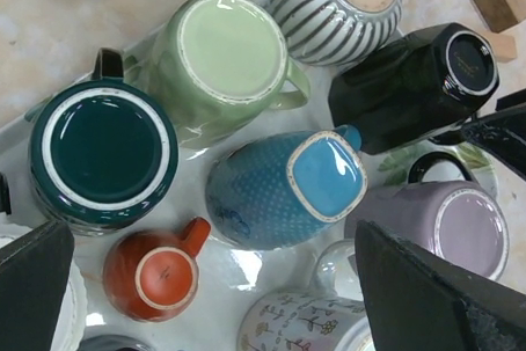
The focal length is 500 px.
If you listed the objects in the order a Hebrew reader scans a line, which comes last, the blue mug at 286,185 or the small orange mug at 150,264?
the small orange mug
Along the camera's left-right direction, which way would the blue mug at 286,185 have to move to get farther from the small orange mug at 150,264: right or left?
right
